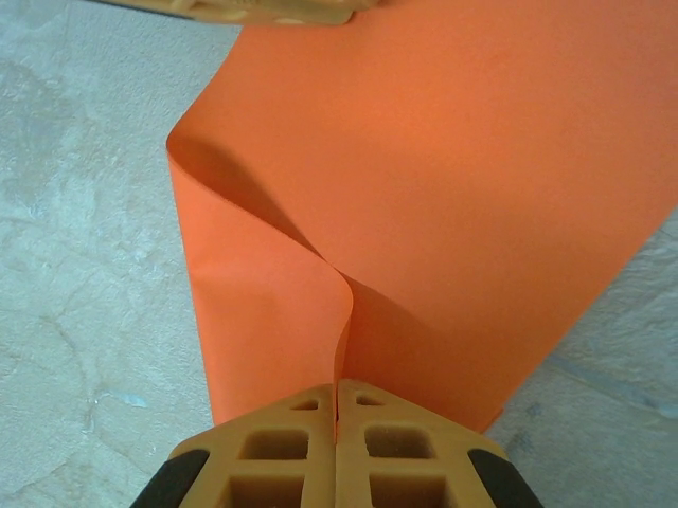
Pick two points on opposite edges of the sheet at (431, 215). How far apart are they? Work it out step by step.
True size ≈ 10.4 cm
Edges: (178, 215), (666, 215)
Size in the image = 666 - 178 = 488 px
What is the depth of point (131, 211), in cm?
11.9
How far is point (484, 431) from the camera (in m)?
0.084
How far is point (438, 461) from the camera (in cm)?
6.0
